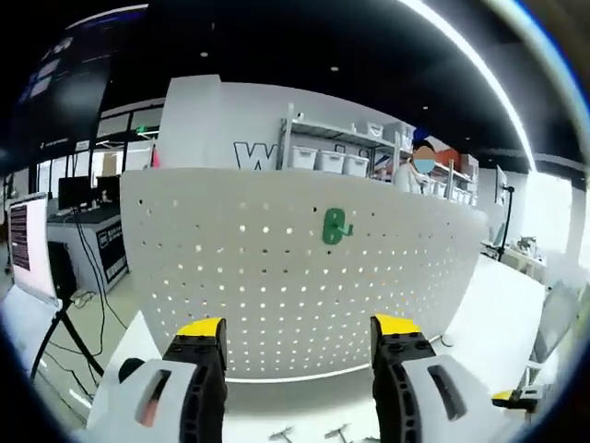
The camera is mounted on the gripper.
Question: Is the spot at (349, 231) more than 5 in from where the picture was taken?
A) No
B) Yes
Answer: B

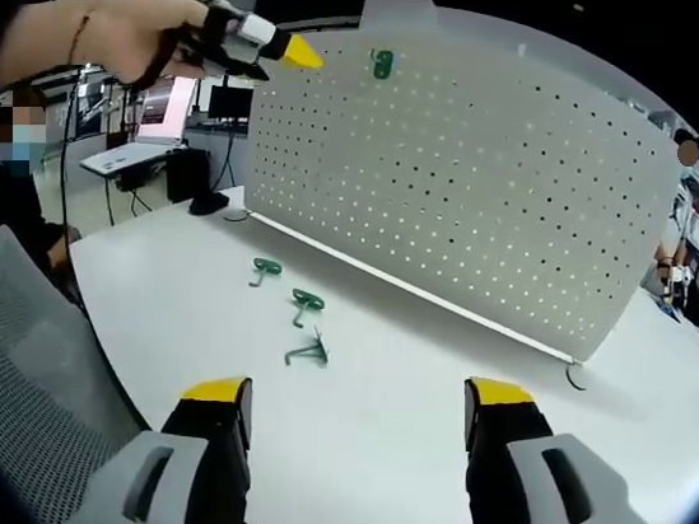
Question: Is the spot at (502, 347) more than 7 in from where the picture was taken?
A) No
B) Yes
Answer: B

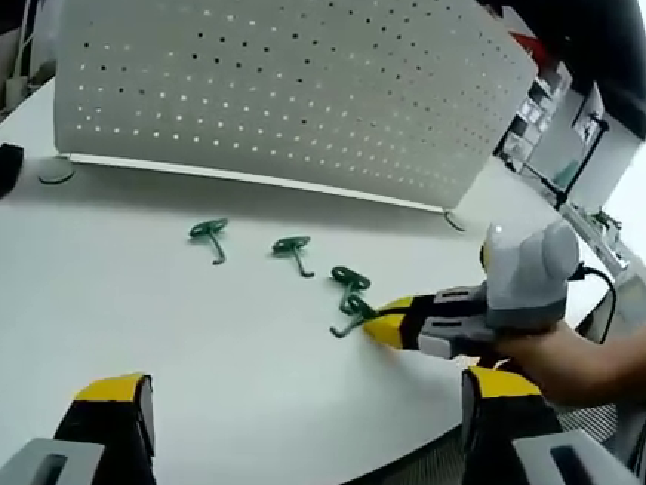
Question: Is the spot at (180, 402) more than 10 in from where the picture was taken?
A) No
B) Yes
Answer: A

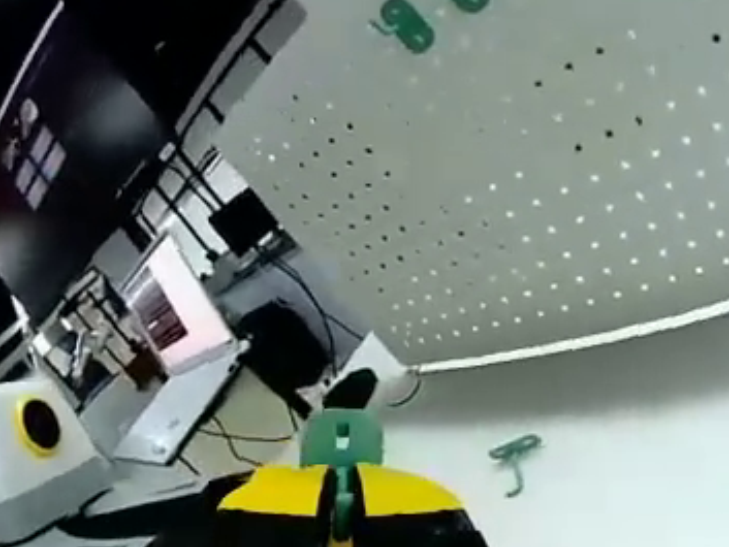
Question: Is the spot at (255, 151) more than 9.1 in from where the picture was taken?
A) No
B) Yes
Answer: B

